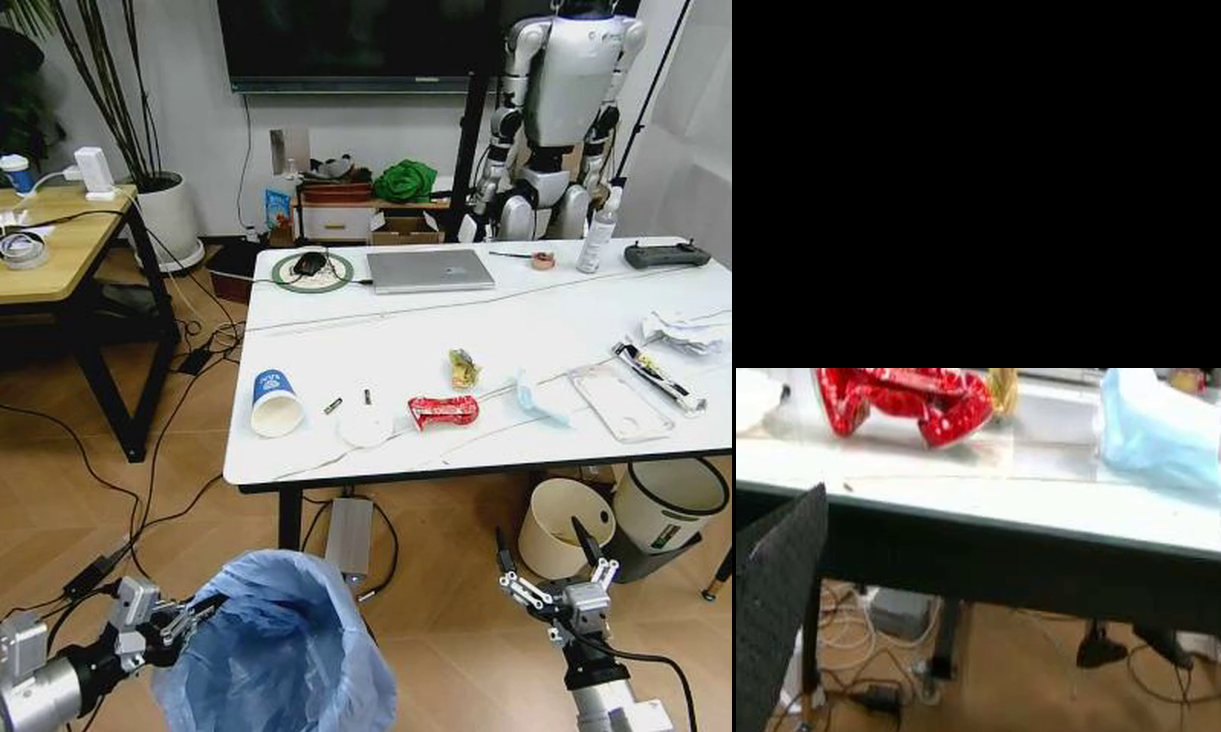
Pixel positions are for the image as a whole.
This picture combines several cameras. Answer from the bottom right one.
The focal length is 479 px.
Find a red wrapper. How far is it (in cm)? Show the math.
Pixel: (897, 390)
Edges: (818, 384), (993, 407)
Apparent size = √((993 - 818)² + (407 - 384)²) = 177 px
True size ≈ 12.0 cm
Depth = focal length · true size / apparent size = 479 · 12.0 / 177 = 32.5 cm
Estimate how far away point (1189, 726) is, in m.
1.422
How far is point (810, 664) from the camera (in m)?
1.164
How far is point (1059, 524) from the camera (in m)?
0.263
